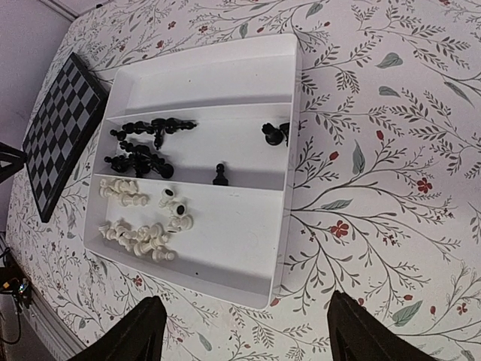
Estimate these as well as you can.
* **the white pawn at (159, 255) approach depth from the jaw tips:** 5.9 inches
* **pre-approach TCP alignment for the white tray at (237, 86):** Left 0.2 inches, up 2.5 inches
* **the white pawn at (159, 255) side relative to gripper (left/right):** Left
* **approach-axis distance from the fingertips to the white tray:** 9.4 inches
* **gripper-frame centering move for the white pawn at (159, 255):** Left 3.7 inches, down 4.2 inches
